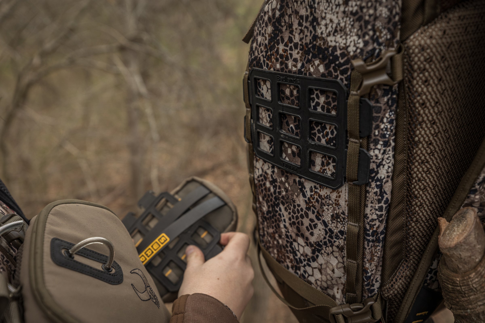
- depth to the black plastic molle panel at <305, 125>: 20 inches
- the nylon strap loop at <352, 191> camera distance: 19 inches
- camera range to the plastic side-release buckle at <375, 72>: 16 inches
- the plastic side-release buckle at <375, 72> to the nylon strap loop at <352, 191> dist: 6 inches
- the black plastic molle panel at <305, 125> to the metal d-ring at <96, 241> straight line: 13 inches
- the metal d-ring at <96, 241> observed depth: 18 inches
- greater camera distance (the point at <338, 103>, the point at <306, 264>): the point at <306, 264>
- spatial distance the point at <385, 254> to the point at <355, 157>: 6 inches
